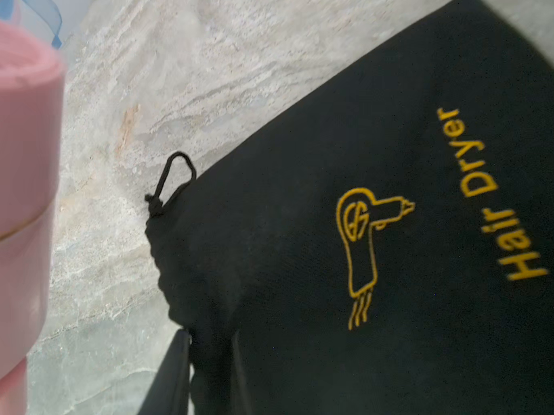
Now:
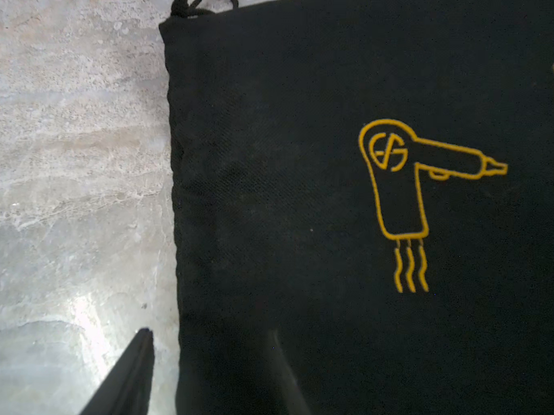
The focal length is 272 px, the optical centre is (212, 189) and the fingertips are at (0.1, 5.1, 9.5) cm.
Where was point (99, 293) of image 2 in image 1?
[159, 350]
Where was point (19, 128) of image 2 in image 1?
[98, 255]
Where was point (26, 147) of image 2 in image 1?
[105, 266]
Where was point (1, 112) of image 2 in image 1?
[87, 247]
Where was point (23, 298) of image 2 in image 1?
[124, 360]
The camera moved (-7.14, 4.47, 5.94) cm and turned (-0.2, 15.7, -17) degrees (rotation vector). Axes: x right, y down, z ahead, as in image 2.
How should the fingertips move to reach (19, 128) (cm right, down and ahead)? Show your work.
Match in image 1: (98, 255)
Lens distortion: small, but non-square pixels can throw off triangulation
Estimated depth ≈ 15.3 cm
Right of the camera ≈ -10.9 cm
Down from the camera ≈ -3.2 cm
Offset = (right, down, depth) − fingertips = (-10.9, -3.2, 15.3) − (0.1, 5.1, 9.5) = (-11.0, -8.3, 5.8) cm
Is that point where the fingertips would close? no
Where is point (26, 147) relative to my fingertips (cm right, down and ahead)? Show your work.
Match in image 1: (105, 266)
Lens distortion: small, but non-square pixels can throw off triangulation
Estimated depth ≈ 14.9 cm
Right of the camera ≈ -10.2 cm
Down from the camera ≈ -2.1 cm
Offset = (right, down, depth) − fingertips = (-10.2, -2.1, 14.9) − (0.1, 5.1, 9.5) = (-10.3, -7.2, 5.4) cm
Is that point where the fingertips would close? no
